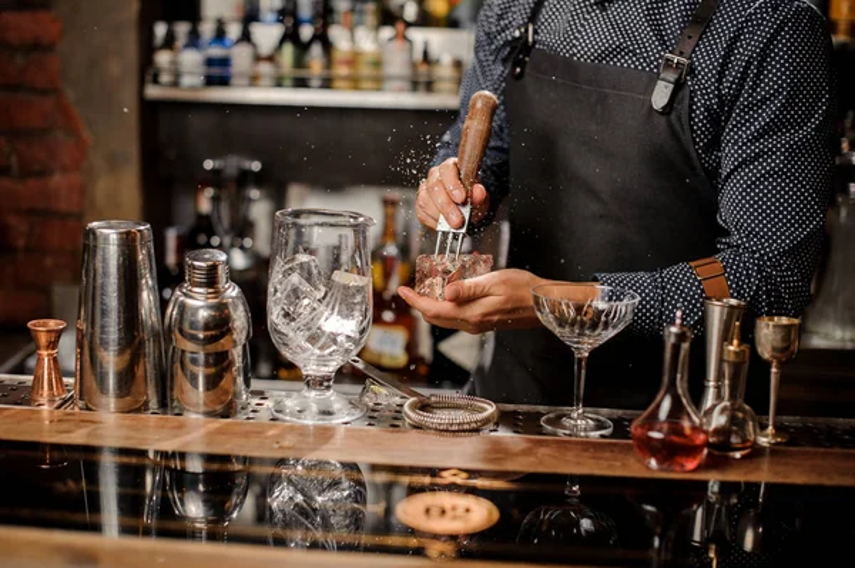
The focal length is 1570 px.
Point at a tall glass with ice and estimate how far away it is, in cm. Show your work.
Location: (318, 306)
Edge pixels: (315, 423), (321, 209)
Apparent span = √((321 − 315)² + (423 − 209)²) = 214 px
True span ≈ 19.2 cm
Distance = focal length × true span / apparent span = 1570 × 19.2 / 214 = 140.9 cm
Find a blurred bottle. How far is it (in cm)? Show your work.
Location: (389, 305)
Edge pixels: (386, 194), (395, 372)
Apparent span = √((395 − 386)² + (372 − 194)²) = 178 px
True span ≈ 27.9 cm
Distance = focal length × true span / apparent span = 1570 × 27.9 / 178 = 246.1 cm
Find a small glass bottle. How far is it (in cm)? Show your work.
Location: (671, 412)
Edge pixels: (667, 470), (679, 311)
Apparent span = √((679 − 667)² + (470 − 311)²) = 159 px
True span ≈ 13.5 cm
Distance = focal length × true span / apparent span = 1570 × 13.5 / 159 = 133.3 cm
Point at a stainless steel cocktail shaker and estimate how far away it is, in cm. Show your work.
Location: (118, 321)
Edge pixels: (117, 221), (121, 412)
Apparent span = √((121 − 117)² + (412 − 221)²) = 191 px
True span ≈ 17.1 cm
Distance = focal length × true span / apparent span = 1570 × 17.1 / 191 = 140.6 cm
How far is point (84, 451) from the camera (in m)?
1.331
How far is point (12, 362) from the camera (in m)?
2.397
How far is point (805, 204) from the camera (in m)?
1.602
